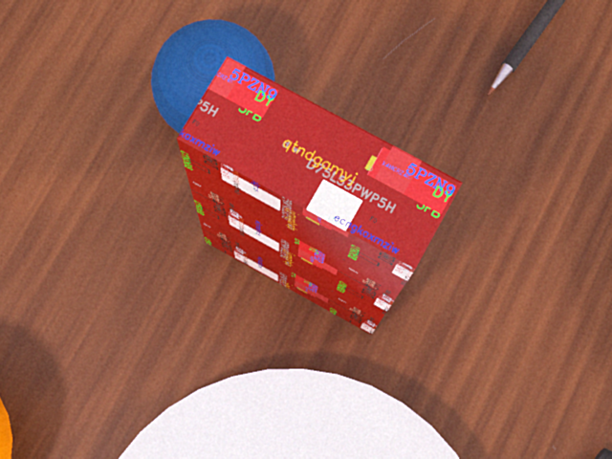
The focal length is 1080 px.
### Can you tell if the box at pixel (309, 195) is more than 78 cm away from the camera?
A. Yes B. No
B.

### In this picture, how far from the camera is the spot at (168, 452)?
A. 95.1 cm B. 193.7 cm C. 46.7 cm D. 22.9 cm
C.

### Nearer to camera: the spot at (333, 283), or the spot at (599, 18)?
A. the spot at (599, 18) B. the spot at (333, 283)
B.

